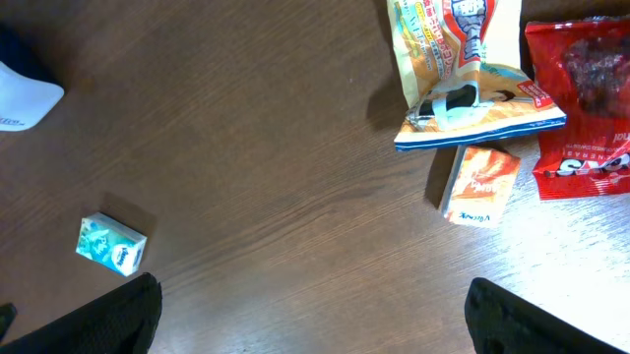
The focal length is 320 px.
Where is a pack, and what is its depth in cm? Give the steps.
Pixel: (111, 244)
Endpoints: (80, 228), (141, 258)
Size in pixels = √((141 − 80)² + (258 − 228)²) = 68 px
Real size ≈ 8.0 cm
Depth = focal length × real size / size in pixels = 320 × 8.0 / 68 = 37.6 cm
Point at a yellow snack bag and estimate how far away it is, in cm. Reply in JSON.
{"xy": [472, 68], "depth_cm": 25.6}
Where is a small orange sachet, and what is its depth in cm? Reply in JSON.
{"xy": [480, 184], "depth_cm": 30.3}
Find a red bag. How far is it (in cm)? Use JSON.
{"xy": [581, 98], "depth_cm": 26.7}
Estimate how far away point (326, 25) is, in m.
0.319
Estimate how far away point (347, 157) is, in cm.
34.4
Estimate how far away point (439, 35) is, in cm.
28.0
